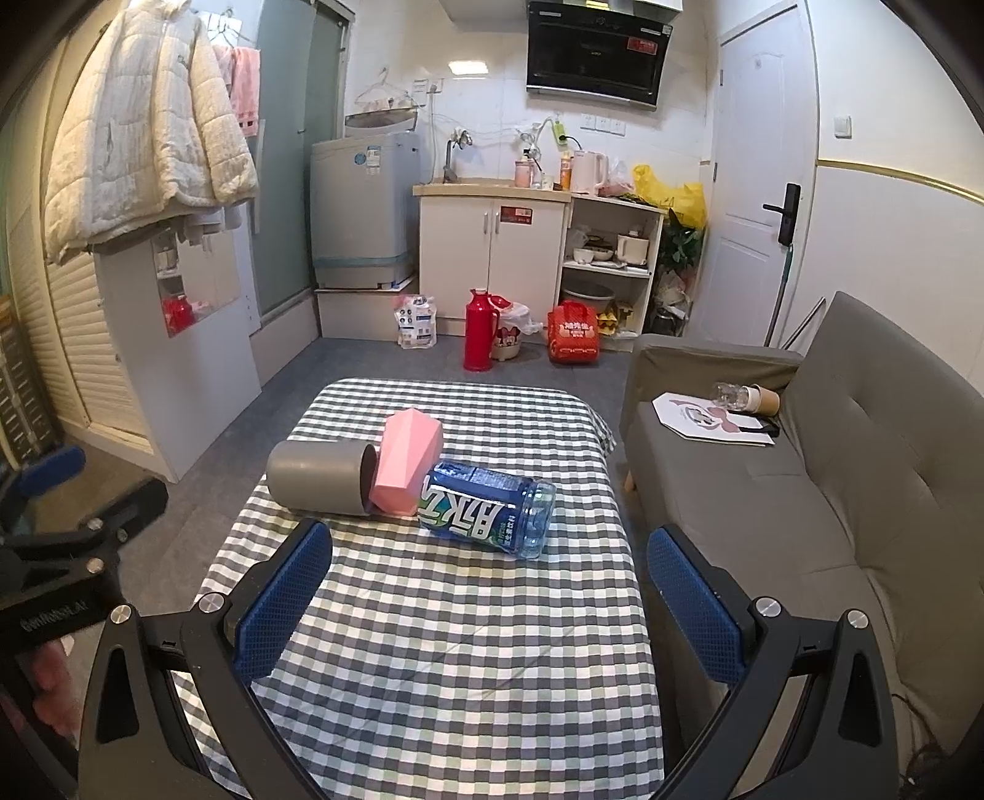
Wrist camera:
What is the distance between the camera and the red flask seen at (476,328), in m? I'd say 1.588 metres.
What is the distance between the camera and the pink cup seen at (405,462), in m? I'd say 0.349 metres.
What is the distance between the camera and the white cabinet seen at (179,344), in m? I'd say 0.929 metres.
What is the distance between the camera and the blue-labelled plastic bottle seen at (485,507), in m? I'd say 0.301 metres.
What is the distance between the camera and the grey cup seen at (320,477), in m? I'd say 0.319 metres.
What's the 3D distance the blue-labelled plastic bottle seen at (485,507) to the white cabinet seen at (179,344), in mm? They're about 1251 millimetres apart.
